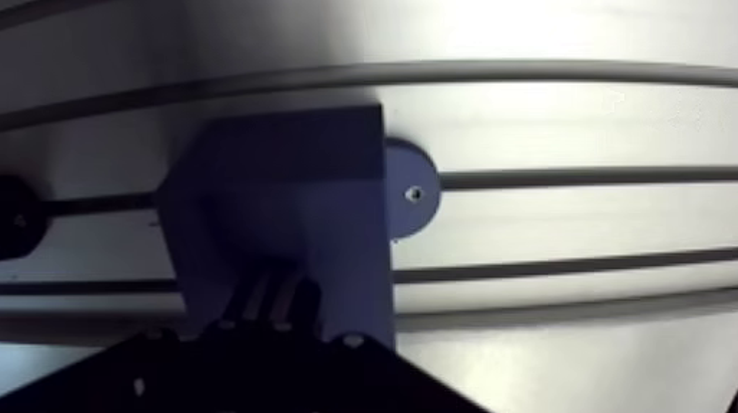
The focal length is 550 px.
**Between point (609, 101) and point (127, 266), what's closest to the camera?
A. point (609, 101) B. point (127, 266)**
A

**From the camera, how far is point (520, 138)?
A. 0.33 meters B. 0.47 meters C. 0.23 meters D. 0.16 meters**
C

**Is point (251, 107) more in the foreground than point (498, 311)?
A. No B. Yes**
B

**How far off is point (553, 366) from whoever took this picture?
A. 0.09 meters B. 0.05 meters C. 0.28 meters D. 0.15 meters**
C

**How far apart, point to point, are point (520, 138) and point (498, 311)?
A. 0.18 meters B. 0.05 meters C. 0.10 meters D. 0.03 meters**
C

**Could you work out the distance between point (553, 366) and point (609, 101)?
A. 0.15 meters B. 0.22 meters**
A

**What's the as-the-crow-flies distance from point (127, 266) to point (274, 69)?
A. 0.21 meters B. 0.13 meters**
B

